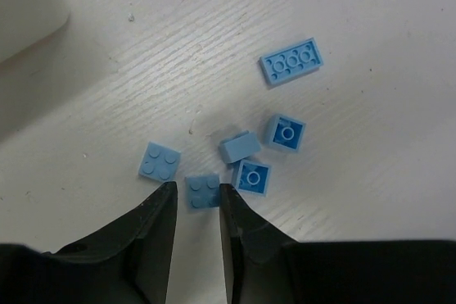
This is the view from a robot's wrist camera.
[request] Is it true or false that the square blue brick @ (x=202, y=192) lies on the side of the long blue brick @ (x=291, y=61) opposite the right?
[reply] true
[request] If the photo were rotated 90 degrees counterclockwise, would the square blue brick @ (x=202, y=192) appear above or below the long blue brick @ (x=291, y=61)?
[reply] below
